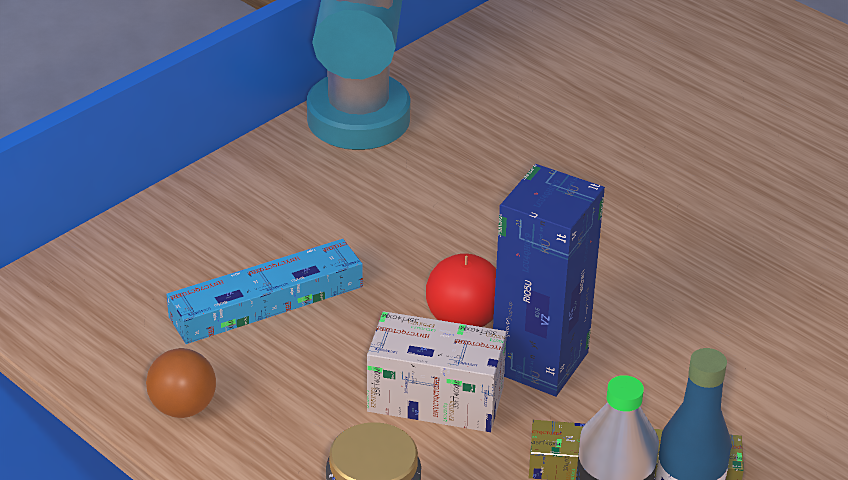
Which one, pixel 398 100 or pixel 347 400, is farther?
pixel 398 100

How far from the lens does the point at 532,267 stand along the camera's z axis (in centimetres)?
174.9

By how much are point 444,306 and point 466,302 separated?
0.024 m

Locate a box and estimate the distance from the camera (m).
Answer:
[264,290], 1.898 m

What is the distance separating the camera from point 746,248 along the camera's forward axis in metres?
2.018

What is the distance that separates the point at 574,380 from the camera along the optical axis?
6.074 feet

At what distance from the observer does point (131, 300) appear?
6.343 feet

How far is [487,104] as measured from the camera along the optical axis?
2220 mm

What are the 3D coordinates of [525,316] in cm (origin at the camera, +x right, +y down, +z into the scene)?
(9.8, 7.4, 179.0)

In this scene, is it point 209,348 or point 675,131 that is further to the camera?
point 675,131

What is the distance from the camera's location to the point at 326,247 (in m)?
1.954

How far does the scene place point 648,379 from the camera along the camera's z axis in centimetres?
185.4

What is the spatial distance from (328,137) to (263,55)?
0.119 meters

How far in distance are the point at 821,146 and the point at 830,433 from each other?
18.73 inches

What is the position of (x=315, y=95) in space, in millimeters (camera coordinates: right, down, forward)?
(-126, -168, 2167)

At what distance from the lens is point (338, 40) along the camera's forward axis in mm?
2060

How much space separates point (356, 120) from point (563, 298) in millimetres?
473

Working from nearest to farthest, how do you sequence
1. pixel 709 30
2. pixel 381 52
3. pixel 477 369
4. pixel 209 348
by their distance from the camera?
pixel 477 369 < pixel 209 348 < pixel 381 52 < pixel 709 30
